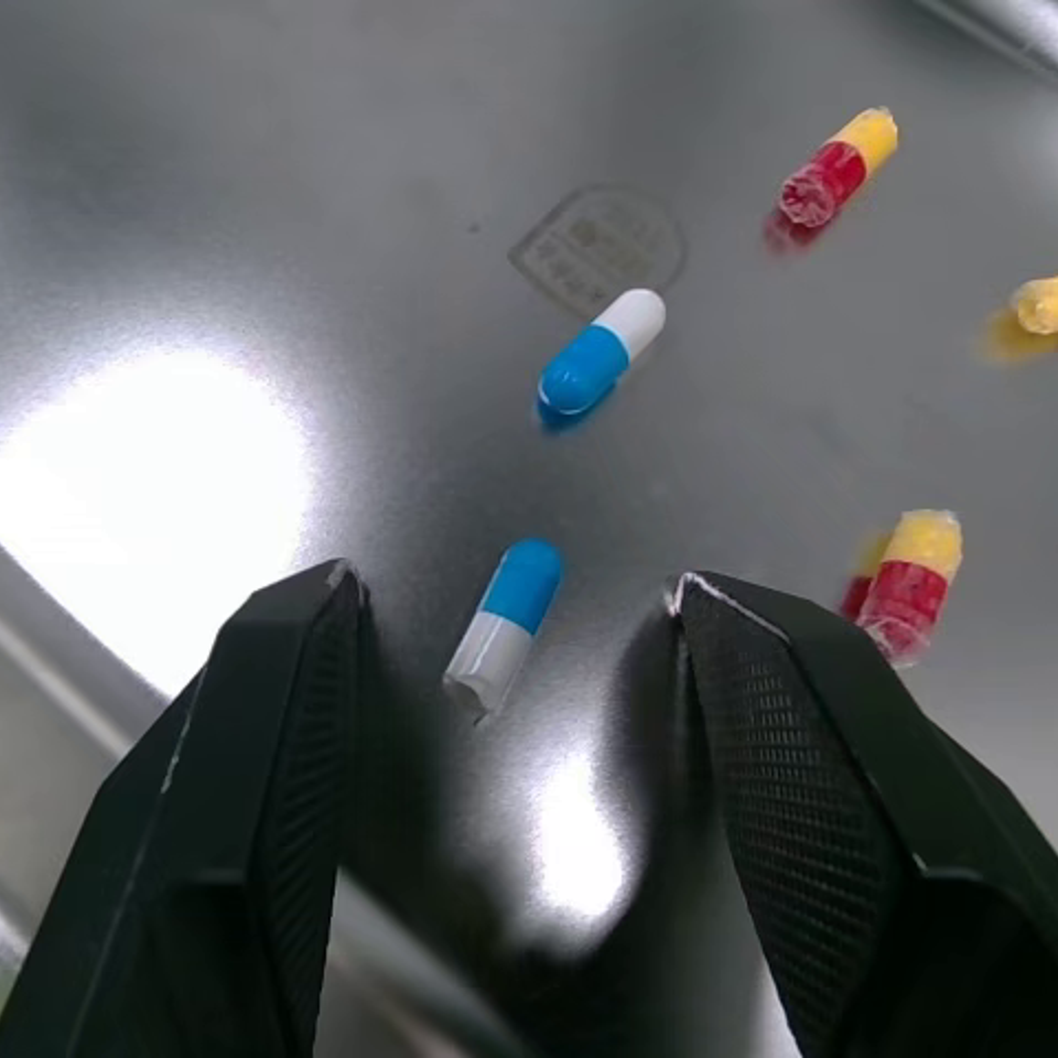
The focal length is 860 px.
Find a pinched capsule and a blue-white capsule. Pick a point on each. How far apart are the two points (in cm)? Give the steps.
Pinched capsule: pixel (847, 159), depth ≈ 12.0 cm
Blue-white capsule: pixel (583, 373), depth ≈ 10.9 cm
Difference across the image ≈ 5.1 cm
Depth difference = 12.0 − 10.9 = 1.1 cm
Straight-line distance = √(difference across the image² + depth difference²) = √(5.1² + 1.1²) = 5.2 cm
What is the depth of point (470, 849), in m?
0.10
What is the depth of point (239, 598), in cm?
10.3
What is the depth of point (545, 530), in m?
0.11
